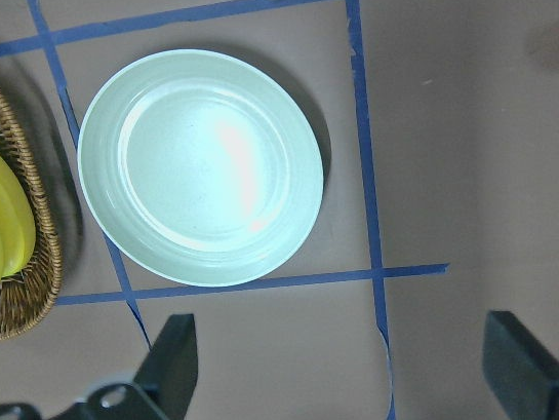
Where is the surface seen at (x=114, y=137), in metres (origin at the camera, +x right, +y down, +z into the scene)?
(-0.133, -0.059, 0.393)

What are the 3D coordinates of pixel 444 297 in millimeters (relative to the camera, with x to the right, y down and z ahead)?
(150, 79, 429)

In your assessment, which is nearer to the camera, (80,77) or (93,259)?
(80,77)

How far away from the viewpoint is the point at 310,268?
1.423 feet

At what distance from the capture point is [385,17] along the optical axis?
0.344 m

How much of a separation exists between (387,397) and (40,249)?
0.361 metres

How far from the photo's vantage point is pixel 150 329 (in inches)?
19.04

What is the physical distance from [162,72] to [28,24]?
0.379 ft

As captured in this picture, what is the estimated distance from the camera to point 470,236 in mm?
403

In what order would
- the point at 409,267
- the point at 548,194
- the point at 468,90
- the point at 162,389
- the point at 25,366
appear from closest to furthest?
the point at 162,389
the point at 468,90
the point at 548,194
the point at 409,267
the point at 25,366

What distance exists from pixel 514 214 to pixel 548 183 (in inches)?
1.40

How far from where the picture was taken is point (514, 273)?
41.2 centimetres

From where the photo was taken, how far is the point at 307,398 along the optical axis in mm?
496

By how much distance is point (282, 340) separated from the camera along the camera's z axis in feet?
1.541

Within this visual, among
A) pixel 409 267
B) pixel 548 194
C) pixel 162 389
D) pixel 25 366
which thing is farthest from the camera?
pixel 25 366

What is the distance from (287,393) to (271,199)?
0.723ft

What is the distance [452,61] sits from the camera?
0.350 m

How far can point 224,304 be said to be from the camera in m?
0.461

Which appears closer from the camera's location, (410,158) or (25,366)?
(410,158)

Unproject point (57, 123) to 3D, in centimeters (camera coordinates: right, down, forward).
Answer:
(-18.4, -7.2, 40.8)

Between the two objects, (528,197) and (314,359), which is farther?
(314,359)

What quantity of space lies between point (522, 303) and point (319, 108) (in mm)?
254

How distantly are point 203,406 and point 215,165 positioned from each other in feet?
0.901
